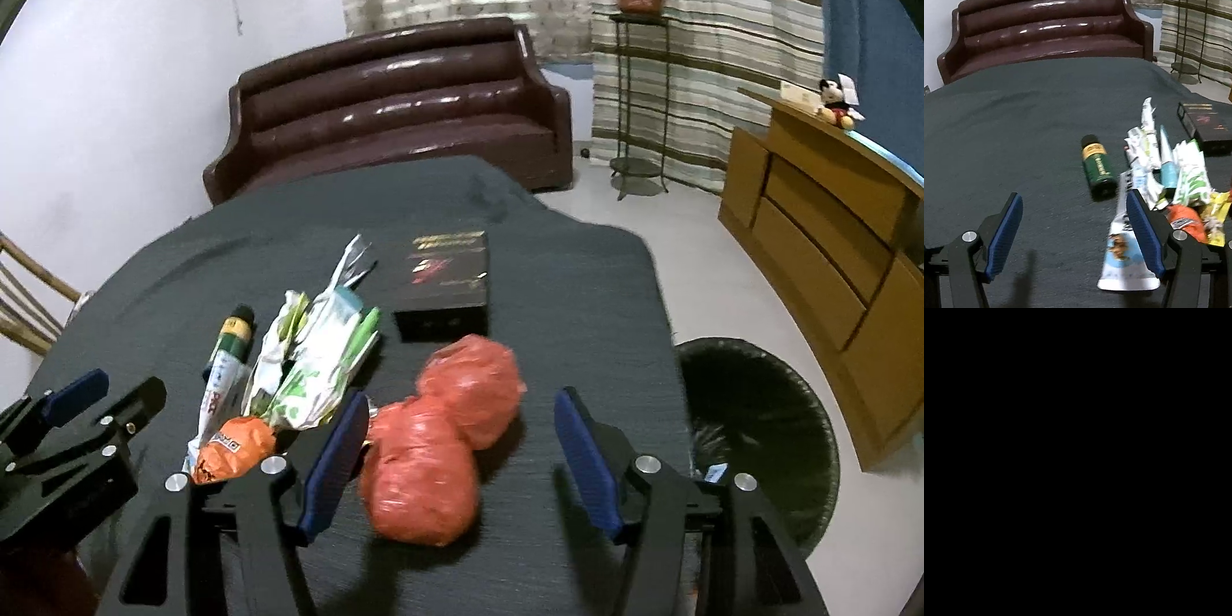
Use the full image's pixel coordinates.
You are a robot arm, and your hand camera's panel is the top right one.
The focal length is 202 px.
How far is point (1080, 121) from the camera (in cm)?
26.9
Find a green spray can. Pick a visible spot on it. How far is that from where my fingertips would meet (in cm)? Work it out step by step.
Where the fingertips would meet: at (1074, 198), depth ≈ 13.1 cm
Green spray can: at (1097, 167), depth ≈ 17.7 cm
Forward = object depth - fingertip depth = 17.7 - 13.1 = 4.6 cm
Right of the fingertips ≈ 2.0 cm
Down from the fingertips ≈ -1.6 cm
Total distance = √(forward² + right² + down²) = √(4.6² + 2.0² + (-1.6)²) = 5.3 cm
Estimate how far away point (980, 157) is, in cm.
22.9
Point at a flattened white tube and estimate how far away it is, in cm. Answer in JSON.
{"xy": [1123, 256], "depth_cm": 12.5}
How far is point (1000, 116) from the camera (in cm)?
29.6
